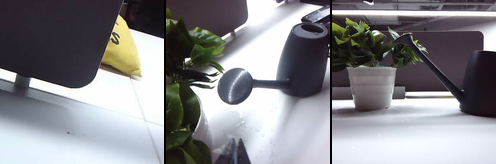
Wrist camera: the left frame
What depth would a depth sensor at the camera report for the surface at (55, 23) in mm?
407 mm
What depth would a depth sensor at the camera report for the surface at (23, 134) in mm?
351 mm
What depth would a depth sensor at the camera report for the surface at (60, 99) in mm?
466 mm
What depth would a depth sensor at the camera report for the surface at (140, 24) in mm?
2943 mm
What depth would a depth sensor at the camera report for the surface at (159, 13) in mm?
2898 mm
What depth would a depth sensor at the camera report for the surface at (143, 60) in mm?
826 mm
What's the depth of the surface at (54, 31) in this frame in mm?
411 mm
